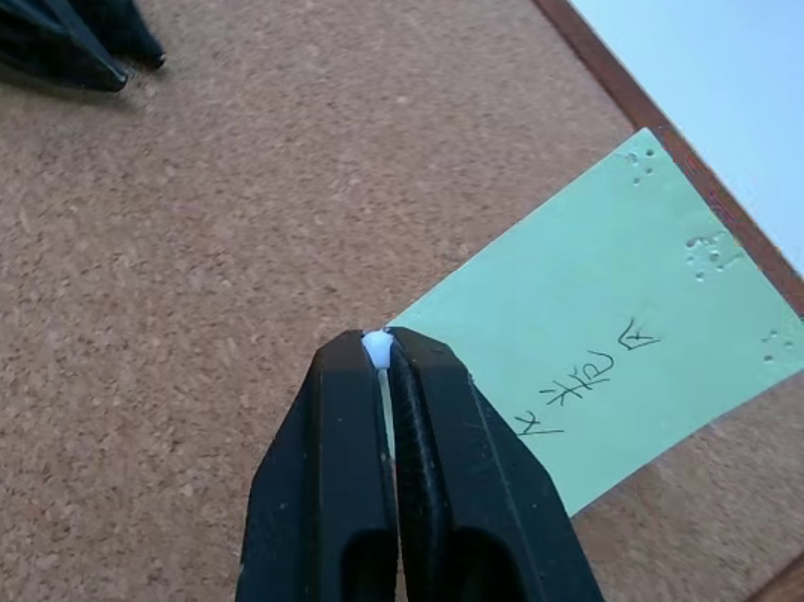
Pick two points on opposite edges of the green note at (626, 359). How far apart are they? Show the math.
Actual size ~ 5.2 cm
Edges: (521, 223), (685, 436)
Size in pixels = sqrt((685 - 521)**2 + (436 - 223)**2) = 269 px
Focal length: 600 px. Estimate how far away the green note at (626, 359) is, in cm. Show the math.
Depth = focal length * actual size / size in pixels = 600 * 5.2 / 269 = 11.6 cm
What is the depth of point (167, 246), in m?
0.158
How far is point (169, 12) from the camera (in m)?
0.199
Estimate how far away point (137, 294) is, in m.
0.149
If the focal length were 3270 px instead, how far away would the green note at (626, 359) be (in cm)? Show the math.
Depth = focal length * actual size / size in pixels = 3270 * 5.2 / 269 = 63.2 cm
